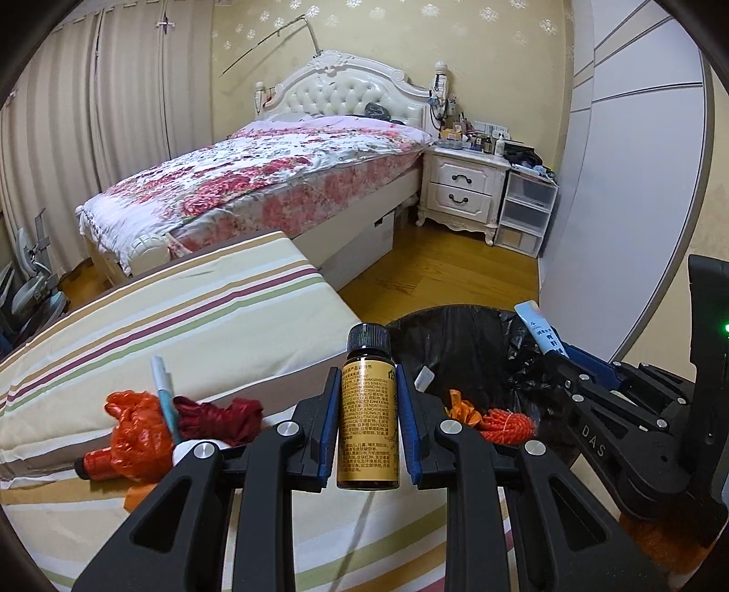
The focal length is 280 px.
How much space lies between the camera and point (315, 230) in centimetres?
92.2

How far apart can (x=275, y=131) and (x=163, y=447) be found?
2243 mm

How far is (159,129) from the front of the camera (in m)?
1.73

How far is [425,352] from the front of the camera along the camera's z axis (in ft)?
1.18

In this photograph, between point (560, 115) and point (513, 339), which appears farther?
point (560, 115)

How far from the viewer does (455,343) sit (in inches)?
14.30

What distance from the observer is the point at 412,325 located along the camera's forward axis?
35.9 centimetres

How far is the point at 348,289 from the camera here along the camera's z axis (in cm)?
131.3

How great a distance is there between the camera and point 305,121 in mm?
1678

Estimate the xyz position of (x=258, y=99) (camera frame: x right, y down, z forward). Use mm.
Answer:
(-1116, -2106, 2100)

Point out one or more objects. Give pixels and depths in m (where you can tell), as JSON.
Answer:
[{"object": "crumpled orange bag", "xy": [137, 433]}, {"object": "wooden floor", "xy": [438, 273], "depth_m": 1.420}, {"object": "striped mattress", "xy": [192, 319], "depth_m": 0.246}, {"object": "small amber bottle", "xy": [368, 412], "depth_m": 0.096}, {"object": "light-blue pen", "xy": [165, 401], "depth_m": 0.152}, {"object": "floral cover", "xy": [255, 182], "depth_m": 0.659}]

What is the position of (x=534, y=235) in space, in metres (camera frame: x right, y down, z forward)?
(1.054, -0.450, 1.508)

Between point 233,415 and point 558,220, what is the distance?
67.01 inches

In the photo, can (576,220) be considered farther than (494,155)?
No

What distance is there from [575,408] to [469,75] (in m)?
2.20

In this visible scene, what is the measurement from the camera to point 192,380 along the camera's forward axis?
19.2 centimetres

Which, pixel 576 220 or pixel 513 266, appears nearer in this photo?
pixel 576 220

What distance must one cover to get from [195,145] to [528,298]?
331.0 cm
